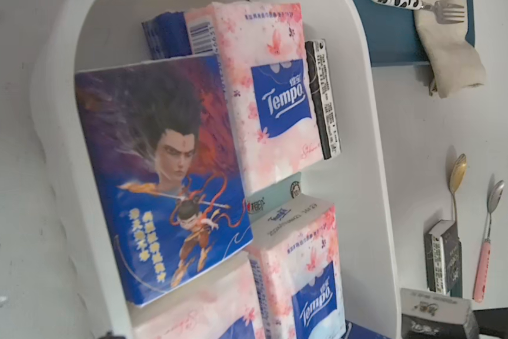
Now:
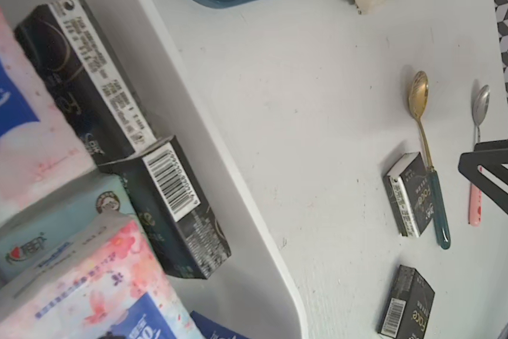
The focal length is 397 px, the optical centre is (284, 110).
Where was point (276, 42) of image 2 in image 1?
[377, 102]
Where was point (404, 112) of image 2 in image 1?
[445, 185]
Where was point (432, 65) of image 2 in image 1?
[468, 152]
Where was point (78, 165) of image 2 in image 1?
[319, 154]
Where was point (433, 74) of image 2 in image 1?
[468, 159]
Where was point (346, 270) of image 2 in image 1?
hidden
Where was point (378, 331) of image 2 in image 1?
out of view
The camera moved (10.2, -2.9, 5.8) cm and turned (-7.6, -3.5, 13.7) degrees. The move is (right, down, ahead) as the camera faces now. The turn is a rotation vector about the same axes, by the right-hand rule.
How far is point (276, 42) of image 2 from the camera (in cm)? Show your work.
Match in image 1: (377, 102)
Lens distortion: small
With the camera's turn undone = (377, 102) rotated by (7.6, 3.5, -13.7) degrees = (393, 23)
Parallax in x = 393 − 276 = 117 px
Pixels from centre = 393 − 284 = 109 px
Depth = (focal length × move right − pixels from centre × move ahead) / parallax = (397 × 10.2 − 109 × 5.8) / 117 = (4049.4 − 632.2) / 117 = 3417.2 / 117 = 29.2 cm
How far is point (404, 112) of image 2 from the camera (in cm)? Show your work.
Match in image 1: (445, 185)
Lens distortion: small, but non-square pixels can throw off triangulation
Depth by eye ≈ 40.6 cm
